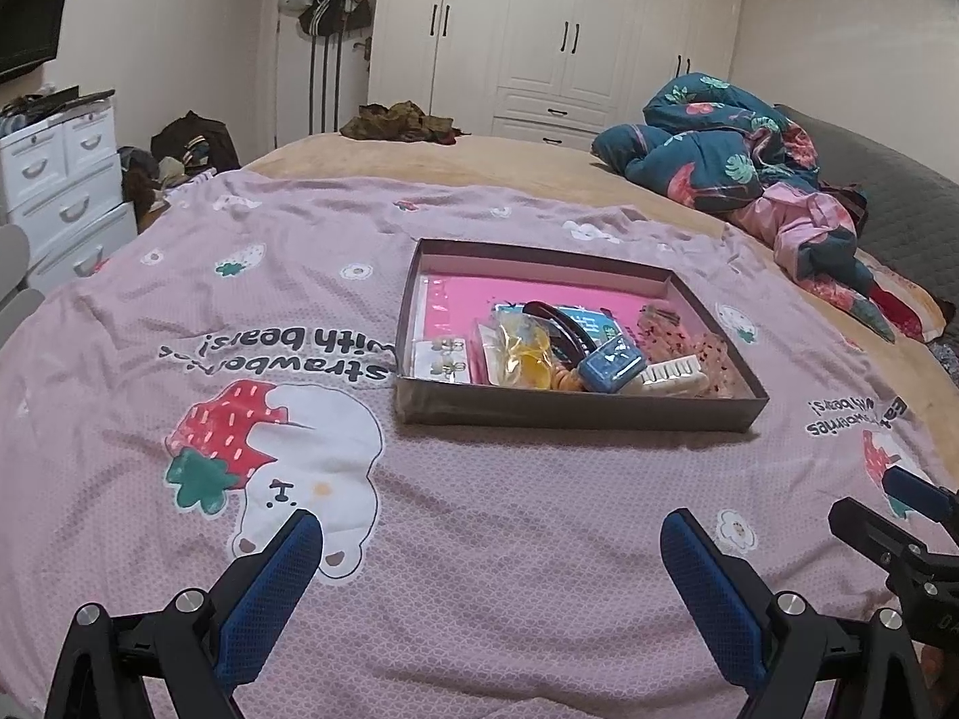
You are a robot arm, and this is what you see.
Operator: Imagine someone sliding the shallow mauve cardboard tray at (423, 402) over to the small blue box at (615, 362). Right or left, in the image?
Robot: right
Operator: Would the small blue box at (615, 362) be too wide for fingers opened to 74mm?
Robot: no
